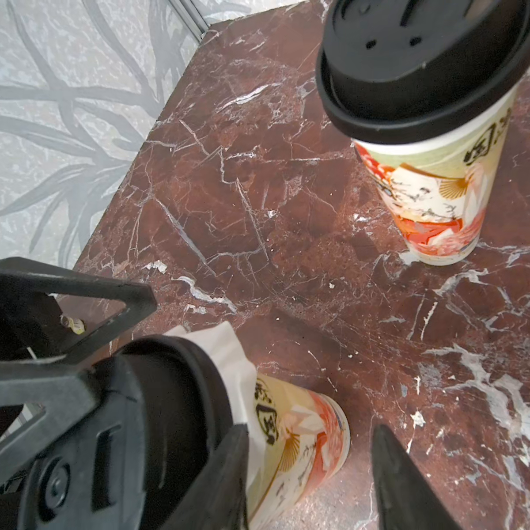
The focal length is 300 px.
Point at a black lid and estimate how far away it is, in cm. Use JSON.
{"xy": [418, 63], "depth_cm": 9.9}
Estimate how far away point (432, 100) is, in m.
0.107
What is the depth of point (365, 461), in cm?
23.0
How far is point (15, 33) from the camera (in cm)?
45.6
